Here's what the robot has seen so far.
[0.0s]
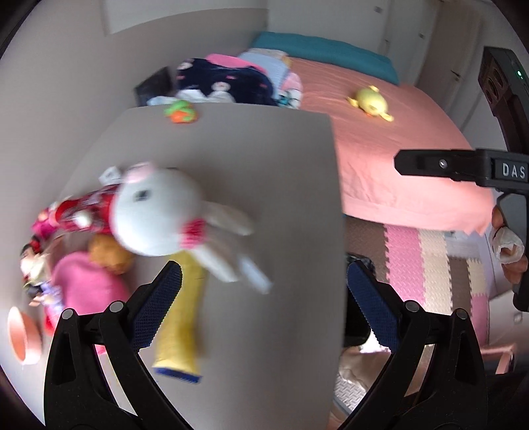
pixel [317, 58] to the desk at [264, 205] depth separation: 1125 millimetres
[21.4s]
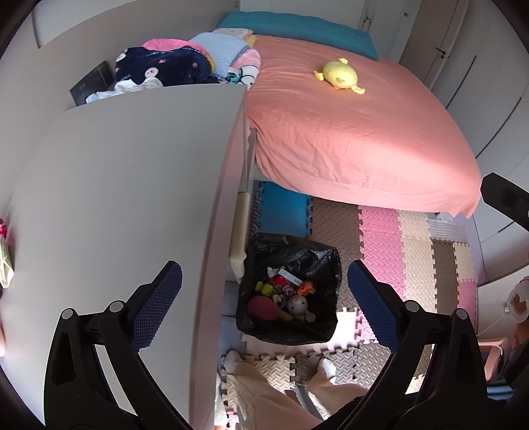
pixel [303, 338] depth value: 561 millimetres
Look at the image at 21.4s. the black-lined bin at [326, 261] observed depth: 696 millimetres
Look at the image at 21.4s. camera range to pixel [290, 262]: 734 millimetres
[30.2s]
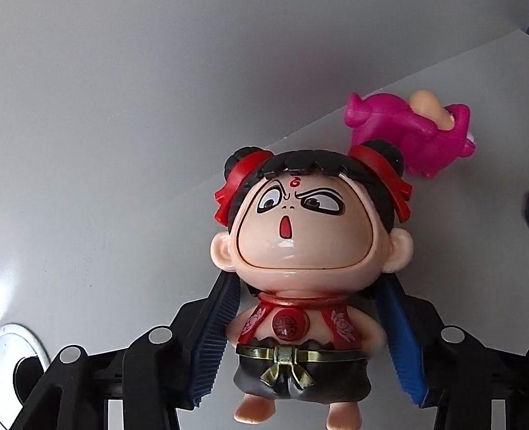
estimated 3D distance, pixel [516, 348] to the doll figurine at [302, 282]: 118 millimetres
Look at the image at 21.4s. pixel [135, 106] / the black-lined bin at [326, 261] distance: 711 millimetres
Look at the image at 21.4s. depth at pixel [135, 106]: 255 millimetres
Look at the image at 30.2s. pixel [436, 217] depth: 145 millimetres
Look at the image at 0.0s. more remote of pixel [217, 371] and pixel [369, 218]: pixel [369, 218]
